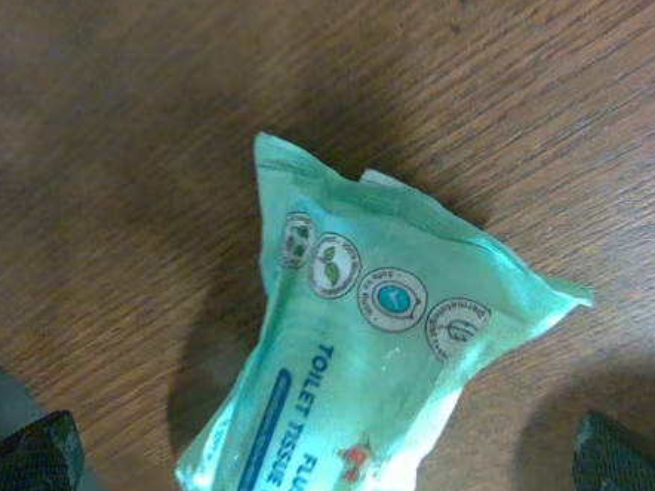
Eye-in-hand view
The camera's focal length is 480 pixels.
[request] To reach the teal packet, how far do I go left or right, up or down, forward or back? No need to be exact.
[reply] right by 2 cm, up by 2 cm, forward by 2 cm
